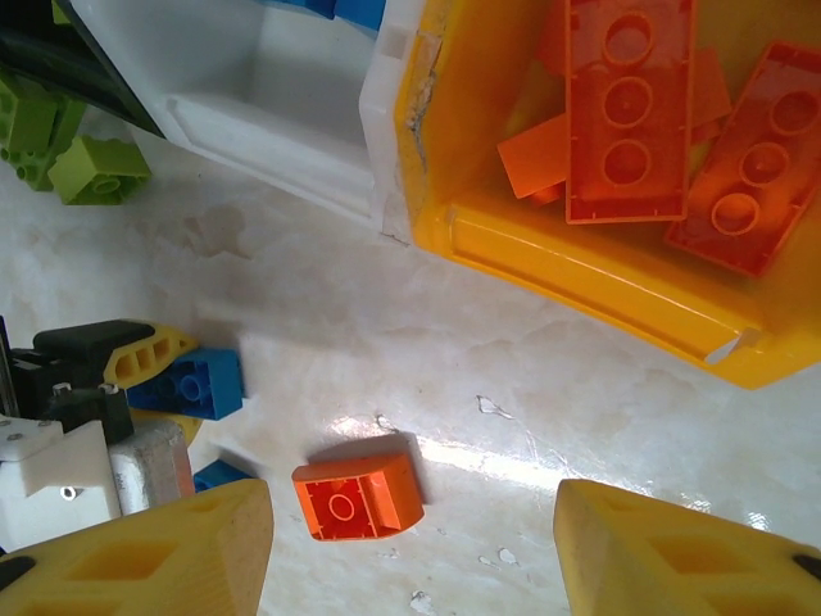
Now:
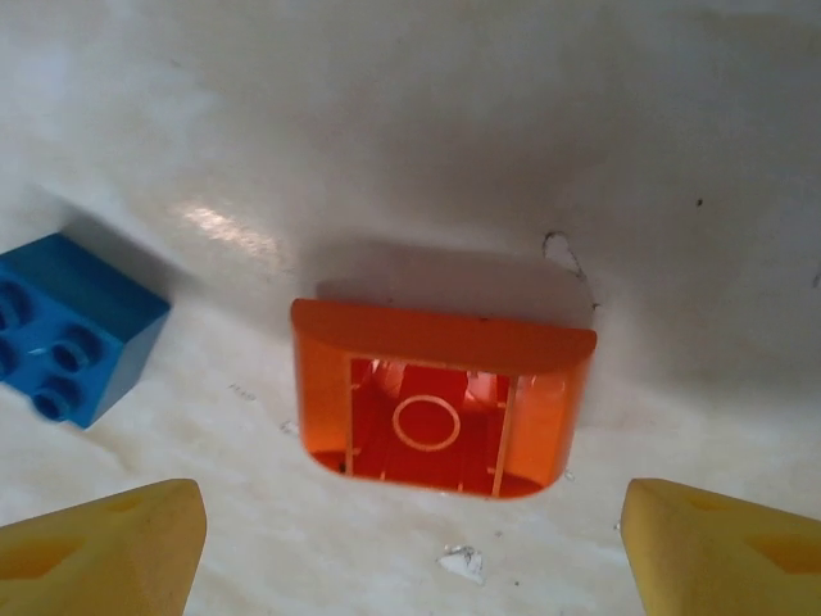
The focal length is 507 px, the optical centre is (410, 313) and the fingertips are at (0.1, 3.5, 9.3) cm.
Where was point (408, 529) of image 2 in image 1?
[387, 585]
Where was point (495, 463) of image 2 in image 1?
[369, 519]
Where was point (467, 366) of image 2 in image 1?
[342, 477]
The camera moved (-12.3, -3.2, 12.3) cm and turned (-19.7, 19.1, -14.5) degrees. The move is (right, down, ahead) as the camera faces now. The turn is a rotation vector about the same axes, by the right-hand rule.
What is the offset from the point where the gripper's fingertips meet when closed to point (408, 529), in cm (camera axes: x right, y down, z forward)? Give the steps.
Match in image 1: (387, 585)
Lens distortion: small
With the camera's turn undone = (387, 585) rotated by (19.7, -19.1, 14.5) degrees = (175, 368)
Shift in x = 175 - 408 = -233 px
Pixels from centre = 175 - 410 = -235 px
Depth = (focal length * move right - pixels from centre * move ahead) / shift = (507 * (-12.3) - (-235) * 12.3) / (-233) = (-6236.1 - (-2890.5)) / (-233) = -3345.6 / (-233) = 14.4 cm
Right of the camera = (x - centre x) * depth / focal length = (408 - 410) * 14.4 / 507 = -0.1 cm
Down from the camera = (y - centre y) * depth / focal length = (529 - 313) * 14.4 / 507 = 6.1 cm
Offset = (right, down, depth) - fingertips = (-0.1, 6.1, 14.4) - (0.1, 3.5, 9.3) = (-0.2, 2.6, 5.1) cm
Would closing now pinch that exact spot? no
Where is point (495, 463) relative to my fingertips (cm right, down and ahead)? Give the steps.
Match in image 1: (369, 519)
Lens distortion: small
With the camera's turn undone = (369, 519) rotated by (19.7, -19.1, 14.5) degrees = (166, 306)
Shift in x = 166 - 495 = -329 px
Pixels from centre = 166 - 410 = -244 px
Depth = (focal length * move right - pixels from centre * move ahead) / shift = (507 * (-12.3) - (-244) * 12.3) / (-329) = (-6236.1 - (-3001.2)) / (-329) = -3234.9 / (-329) = 9.8 cm
Right of the camera = (x - centre x) * depth / focal length = (495 - 410) * 9.8 / 507 = 1.6 cm
Down from the camera = (y - centre y) * depth / focal length = (463 - 313) * 9.8 / 507 = 2.9 cm
Offset = (right, down, depth) - fingertips = (1.6, 2.9, 9.8) - (0.1, 3.5, 9.3) = (1.5, -0.6, 0.5) cm
Would closing now pinch that exact spot? maybe
